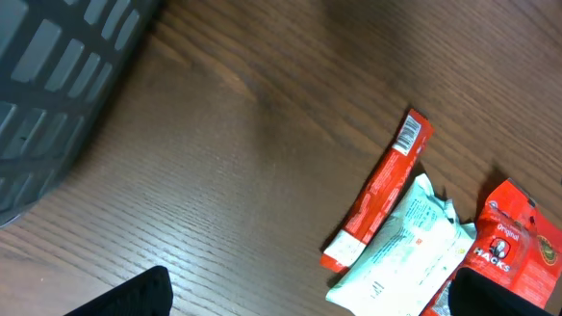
1. What's the left-right separation from the fingertips to the orange packet seen at (519, 251) (inches)?
7.3 right
2. How far does the arm still need to advance before the fingertips are even with the orange packet seen at (519, 251) (inches)?
5.6
